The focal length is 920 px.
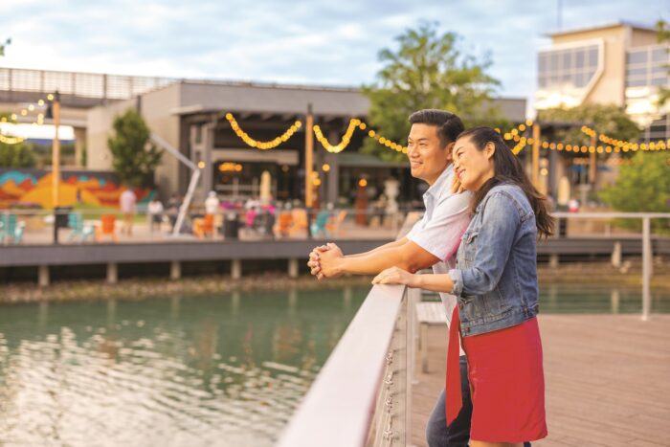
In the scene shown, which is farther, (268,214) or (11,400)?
(268,214)

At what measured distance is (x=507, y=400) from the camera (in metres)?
2.82

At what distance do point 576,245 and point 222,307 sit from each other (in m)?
11.6

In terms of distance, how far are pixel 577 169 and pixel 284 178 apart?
21.5 meters

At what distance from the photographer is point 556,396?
19.1 ft

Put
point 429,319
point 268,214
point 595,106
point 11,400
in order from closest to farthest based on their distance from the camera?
point 429,319
point 11,400
point 268,214
point 595,106

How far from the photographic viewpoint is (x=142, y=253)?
22.9 metres

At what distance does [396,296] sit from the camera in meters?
2.66

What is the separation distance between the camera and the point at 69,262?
2175cm

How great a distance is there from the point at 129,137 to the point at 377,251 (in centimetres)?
3548

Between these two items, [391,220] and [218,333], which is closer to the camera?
[218,333]

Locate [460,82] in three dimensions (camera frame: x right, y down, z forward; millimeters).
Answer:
(4308, -4816, 31500)

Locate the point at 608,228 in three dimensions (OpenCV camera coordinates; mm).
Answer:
(8397, 147, 28281)

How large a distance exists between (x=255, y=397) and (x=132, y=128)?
26409mm

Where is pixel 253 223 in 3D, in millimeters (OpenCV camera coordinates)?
(-2272, 0, 25547)

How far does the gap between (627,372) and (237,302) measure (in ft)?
52.9

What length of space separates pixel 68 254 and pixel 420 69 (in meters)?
15.1

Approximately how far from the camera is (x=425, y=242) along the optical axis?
308 centimetres

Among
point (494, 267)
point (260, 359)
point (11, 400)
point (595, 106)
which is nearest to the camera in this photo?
point (494, 267)

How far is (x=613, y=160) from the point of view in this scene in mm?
54344

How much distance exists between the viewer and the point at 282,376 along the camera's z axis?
14445mm

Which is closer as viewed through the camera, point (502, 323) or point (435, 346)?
point (502, 323)

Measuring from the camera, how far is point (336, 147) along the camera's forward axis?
31.8 metres
